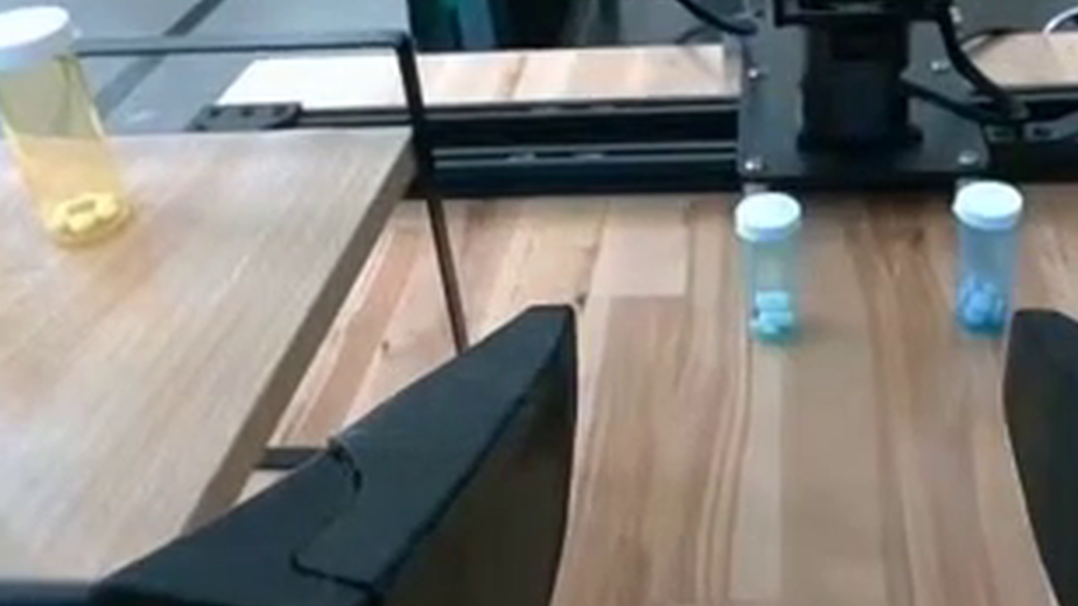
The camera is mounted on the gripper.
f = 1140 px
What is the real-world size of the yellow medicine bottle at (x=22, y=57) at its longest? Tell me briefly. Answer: That's around 6.5 centimetres.
